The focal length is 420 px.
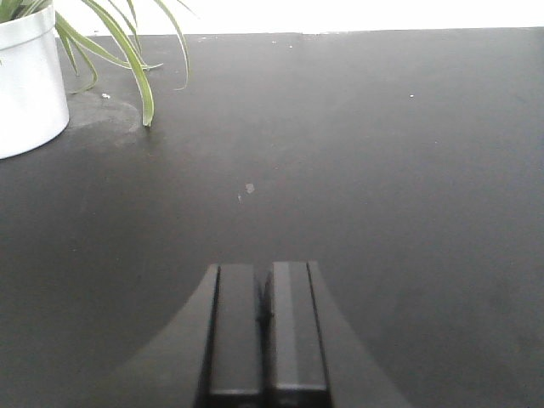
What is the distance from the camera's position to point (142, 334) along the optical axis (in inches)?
10.16

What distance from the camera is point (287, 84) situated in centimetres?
56.9

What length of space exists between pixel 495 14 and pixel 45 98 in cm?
73.8

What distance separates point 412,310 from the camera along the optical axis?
26.5cm

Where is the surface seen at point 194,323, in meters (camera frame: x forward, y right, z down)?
(0.091, -0.015, 0.029)

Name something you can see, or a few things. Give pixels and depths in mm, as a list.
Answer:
- green plant (29, 81): 409 mm

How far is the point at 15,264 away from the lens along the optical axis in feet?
1.016

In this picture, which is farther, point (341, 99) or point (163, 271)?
point (341, 99)

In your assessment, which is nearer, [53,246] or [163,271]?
[163,271]

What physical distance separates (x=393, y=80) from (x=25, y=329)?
50.2 cm

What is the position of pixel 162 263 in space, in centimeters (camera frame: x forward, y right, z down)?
(30.6, -7.5, 5.4)

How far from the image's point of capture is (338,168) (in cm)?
39.9

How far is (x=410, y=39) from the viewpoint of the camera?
0.706 metres

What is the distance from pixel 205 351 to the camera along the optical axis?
0.268 ft

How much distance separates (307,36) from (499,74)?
1.049ft

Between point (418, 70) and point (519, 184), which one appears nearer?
point (519, 184)

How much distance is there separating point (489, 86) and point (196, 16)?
1.662 feet

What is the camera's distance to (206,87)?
572 mm
